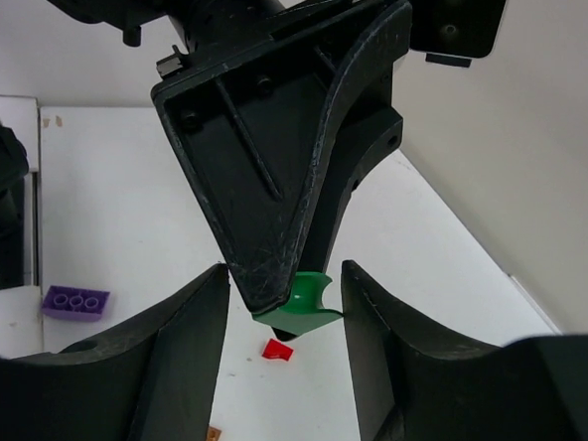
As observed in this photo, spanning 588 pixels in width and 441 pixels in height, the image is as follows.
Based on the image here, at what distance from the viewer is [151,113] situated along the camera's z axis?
0.738 metres

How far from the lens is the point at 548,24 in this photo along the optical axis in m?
0.604

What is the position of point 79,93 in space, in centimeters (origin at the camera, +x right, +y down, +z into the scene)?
(-38.3, -22.7, 70.1)

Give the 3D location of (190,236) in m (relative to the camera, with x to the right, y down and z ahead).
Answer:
(-0.148, 0.023, 0.563)

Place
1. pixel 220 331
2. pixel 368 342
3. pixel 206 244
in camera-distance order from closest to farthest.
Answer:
pixel 368 342 → pixel 220 331 → pixel 206 244

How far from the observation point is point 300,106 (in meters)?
0.144

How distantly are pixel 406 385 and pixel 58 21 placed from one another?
2.453 feet

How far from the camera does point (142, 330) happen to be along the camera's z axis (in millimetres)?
85

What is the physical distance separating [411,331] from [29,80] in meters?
0.784

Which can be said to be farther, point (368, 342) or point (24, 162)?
point (24, 162)

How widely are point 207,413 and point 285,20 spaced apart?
0.140m

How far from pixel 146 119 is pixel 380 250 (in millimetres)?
483

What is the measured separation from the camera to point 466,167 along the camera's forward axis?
0.770 meters

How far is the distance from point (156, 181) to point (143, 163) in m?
0.047

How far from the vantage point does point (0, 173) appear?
410 millimetres

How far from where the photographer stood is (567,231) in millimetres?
613

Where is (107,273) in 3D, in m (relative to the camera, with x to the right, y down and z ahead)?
(-0.232, 0.066, 0.489)

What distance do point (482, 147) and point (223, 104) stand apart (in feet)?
2.329

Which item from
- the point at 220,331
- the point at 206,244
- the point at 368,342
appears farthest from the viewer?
the point at 206,244

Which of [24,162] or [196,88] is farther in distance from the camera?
[24,162]

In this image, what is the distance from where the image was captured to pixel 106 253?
50.8cm

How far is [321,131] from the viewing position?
0.131 meters

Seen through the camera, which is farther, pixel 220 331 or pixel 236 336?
pixel 236 336
